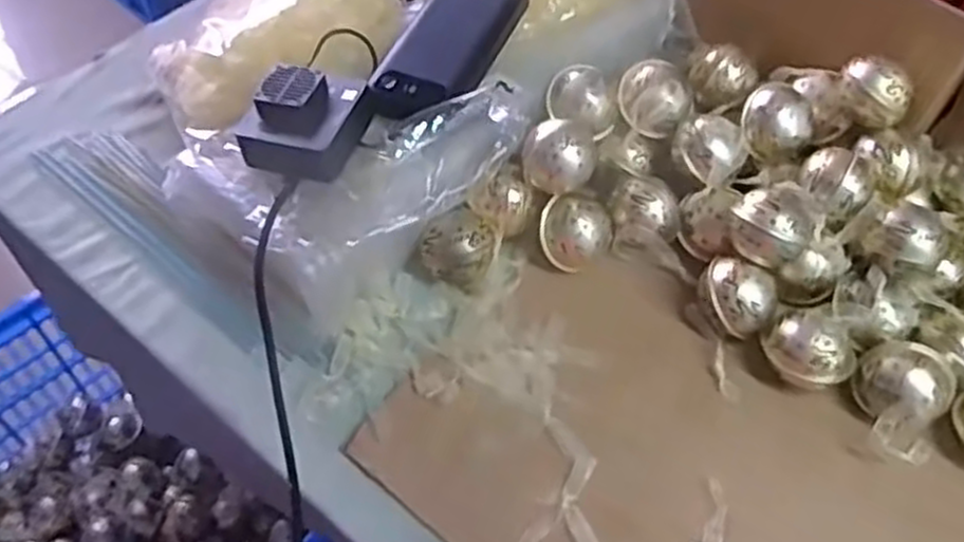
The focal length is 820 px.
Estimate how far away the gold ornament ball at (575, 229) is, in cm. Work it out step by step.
Endpoints: (571, 193), (571, 274)
Actual span ≈ 6.1 cm
Apparent span = 274 - 193 = 81 px
Distance from the camera = focal length × actual span / apparent span = 820 × 6.1 / 81 = 61.8 cm
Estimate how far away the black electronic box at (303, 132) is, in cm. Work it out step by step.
Endpoints: (233, 130), (367, 130)
Actual span ≈ 9.3 cm
Apparent span = 367 - 233 = 134 px
Distance from the camera = focal length × actual span / apparent span = 820 × 9.3 / 134 = 56.9 cm
